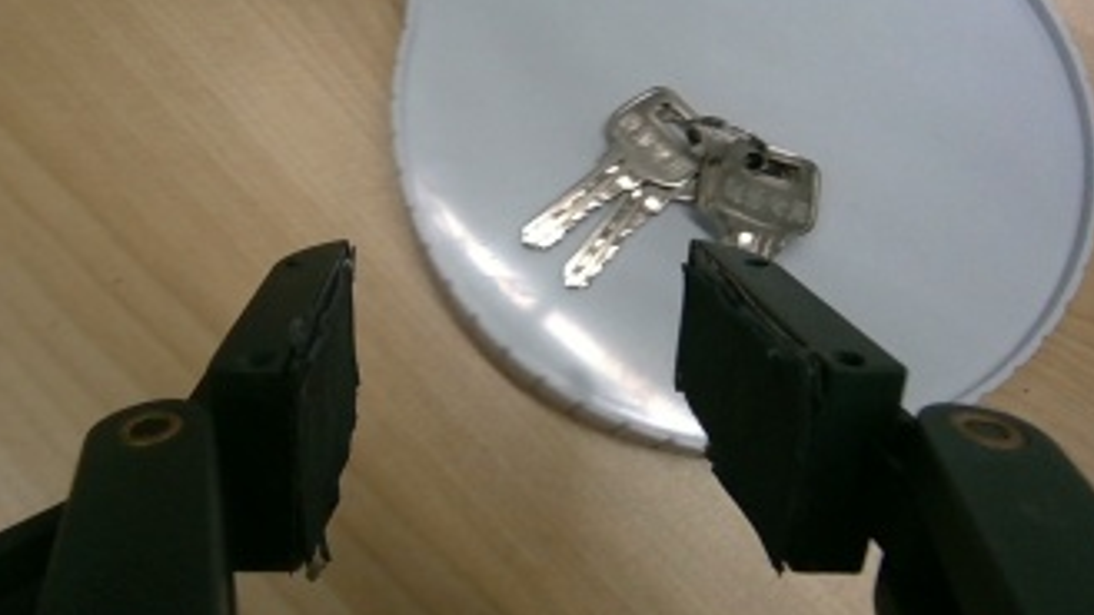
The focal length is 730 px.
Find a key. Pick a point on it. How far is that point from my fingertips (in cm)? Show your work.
Where the fingertips would meet: at (514, 297), depth ~ 11.2 cm
Key: at (759, 184), depth ~ 16.9 cm
Ahead = object depth - fingertip depth = 16.9 - 11.2 = 5.7 cm
Right of the fingertips ~ 6.2 cm
Down from the fingertips ~ -2.3 cm
Total distance = sqrt(ahead**2 + right**2 + down**2) = sqrt(5.7**2 + 6.2**2 + (-2.3)**2) = 8.7 cm
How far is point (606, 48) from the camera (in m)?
0.185
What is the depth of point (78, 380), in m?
0.177
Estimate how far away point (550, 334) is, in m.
0.162
